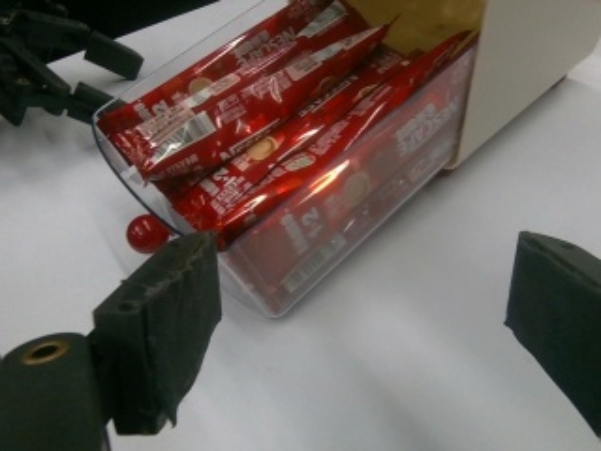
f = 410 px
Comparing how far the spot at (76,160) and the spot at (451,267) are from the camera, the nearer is the spot at (451,267).
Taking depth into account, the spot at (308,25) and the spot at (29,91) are 165 millimeters apart.
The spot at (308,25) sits 222 millimeters from the camera.
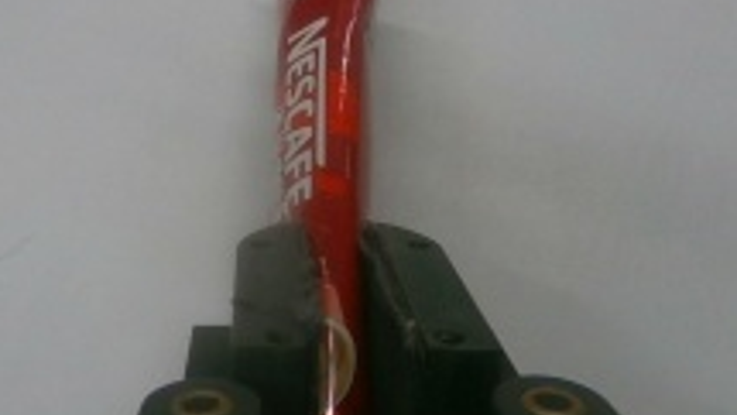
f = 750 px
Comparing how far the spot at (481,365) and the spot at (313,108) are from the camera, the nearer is the spot at (481,365).
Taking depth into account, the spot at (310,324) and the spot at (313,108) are 43 millimeters apart.
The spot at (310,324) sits 78 millimeters from the camera.
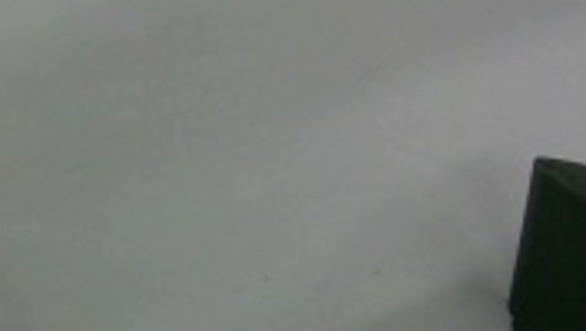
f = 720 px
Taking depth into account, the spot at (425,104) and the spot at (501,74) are 16 millimeters apart.
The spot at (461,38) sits 137 millimeters from the camera.
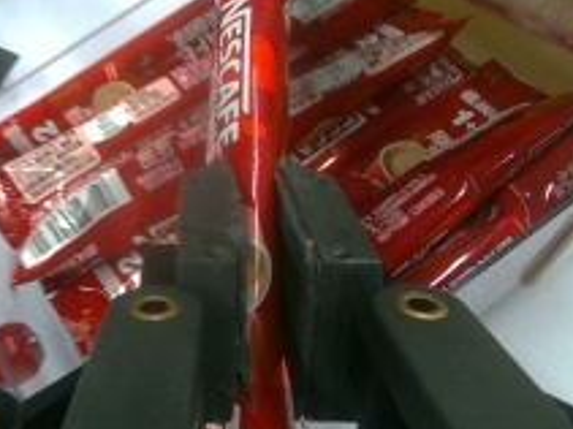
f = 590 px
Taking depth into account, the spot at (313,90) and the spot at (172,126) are 41 millimeters apart.
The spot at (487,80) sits 182 millimeters from the camera.
